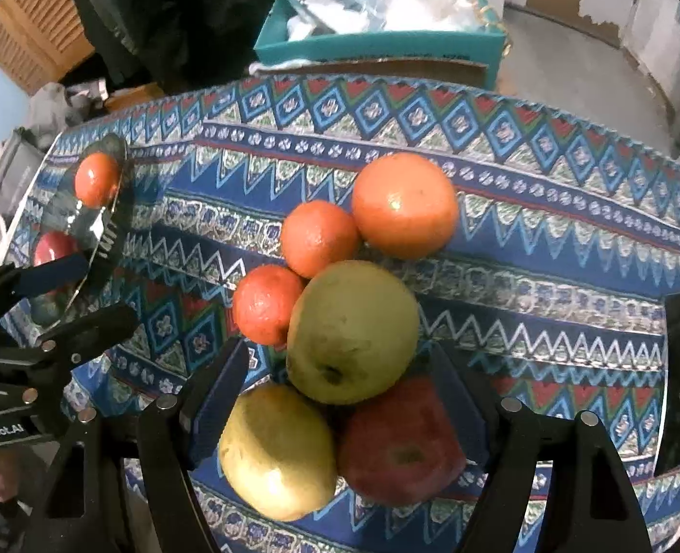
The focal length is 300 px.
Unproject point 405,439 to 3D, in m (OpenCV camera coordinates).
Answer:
(0.029, 0.071, 0.114)

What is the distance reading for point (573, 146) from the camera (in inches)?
6.70

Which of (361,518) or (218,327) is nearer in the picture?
(361,518)

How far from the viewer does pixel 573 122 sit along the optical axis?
0.169 meters

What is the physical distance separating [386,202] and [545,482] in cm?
21.4

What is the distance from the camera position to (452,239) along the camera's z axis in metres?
0.191

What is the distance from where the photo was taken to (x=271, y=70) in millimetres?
348

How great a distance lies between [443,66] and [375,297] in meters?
0.374

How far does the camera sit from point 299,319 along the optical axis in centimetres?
12.7

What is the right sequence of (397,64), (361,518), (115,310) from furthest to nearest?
(397,64), (361,518), (115,310)

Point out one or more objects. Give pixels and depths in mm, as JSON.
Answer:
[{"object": "red apple", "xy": [401, 442], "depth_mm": 114}, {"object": "green pear", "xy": [352, 331], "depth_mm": 114}, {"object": "yellow pear", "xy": [277, 452], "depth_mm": 118}]

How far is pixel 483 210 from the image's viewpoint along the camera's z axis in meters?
0.190

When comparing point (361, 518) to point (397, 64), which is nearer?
point (361, 518)

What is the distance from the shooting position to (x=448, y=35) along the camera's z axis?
26.5cm

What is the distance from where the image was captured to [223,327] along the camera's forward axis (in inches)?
7.52

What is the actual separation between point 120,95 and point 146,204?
32.43 inches

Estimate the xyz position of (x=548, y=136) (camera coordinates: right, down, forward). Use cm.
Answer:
(16.8, -11.0, 17.6)

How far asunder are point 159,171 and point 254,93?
13.4cm
